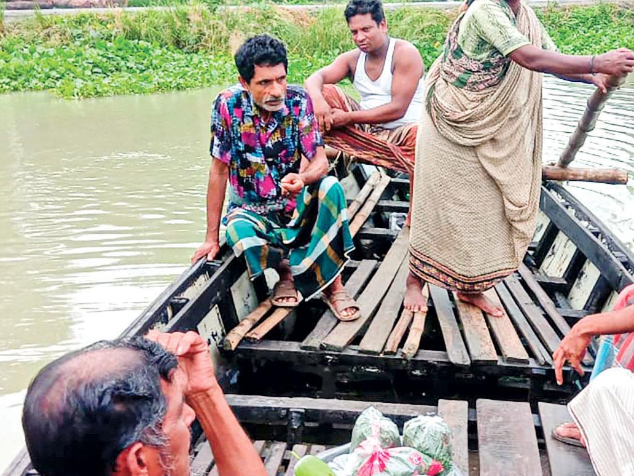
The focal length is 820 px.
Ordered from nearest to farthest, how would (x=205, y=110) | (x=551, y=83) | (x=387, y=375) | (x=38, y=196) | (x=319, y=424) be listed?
(x=319, y=424) < (x=387, y=375) < (x=38, y=196) < (x=205, y=110) < (x=551, y=83)

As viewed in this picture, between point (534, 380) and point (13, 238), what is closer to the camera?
point (534, 380)

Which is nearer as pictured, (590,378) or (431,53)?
(590,378)

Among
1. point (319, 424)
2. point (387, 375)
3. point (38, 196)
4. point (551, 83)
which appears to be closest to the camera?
point (319, 424)

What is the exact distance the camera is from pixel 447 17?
15800 mm

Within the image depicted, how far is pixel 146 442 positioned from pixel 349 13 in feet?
11.1

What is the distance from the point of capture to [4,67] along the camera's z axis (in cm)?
1296

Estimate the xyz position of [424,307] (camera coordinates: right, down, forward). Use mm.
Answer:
(457, 294, 3445)

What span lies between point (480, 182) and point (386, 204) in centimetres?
205

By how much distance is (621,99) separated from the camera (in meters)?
11.2

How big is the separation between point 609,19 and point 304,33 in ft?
27.2

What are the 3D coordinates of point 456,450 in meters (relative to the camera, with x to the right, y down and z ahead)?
(0.41, 0.63, 2.37)

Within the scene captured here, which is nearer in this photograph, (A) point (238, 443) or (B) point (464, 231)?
(A) point (238, 443)

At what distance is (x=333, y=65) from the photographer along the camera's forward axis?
4718mm

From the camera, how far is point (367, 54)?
452cm

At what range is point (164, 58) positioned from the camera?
45.3ft

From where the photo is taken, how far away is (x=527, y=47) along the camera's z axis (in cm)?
289

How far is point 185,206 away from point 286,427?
4.39 meters

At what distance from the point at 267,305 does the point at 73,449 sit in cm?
229

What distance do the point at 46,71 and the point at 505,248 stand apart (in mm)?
10975

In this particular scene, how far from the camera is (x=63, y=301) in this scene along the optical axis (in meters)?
5.17

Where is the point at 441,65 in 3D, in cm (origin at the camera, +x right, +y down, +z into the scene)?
(51, -70, 330)

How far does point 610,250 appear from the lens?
3480mm
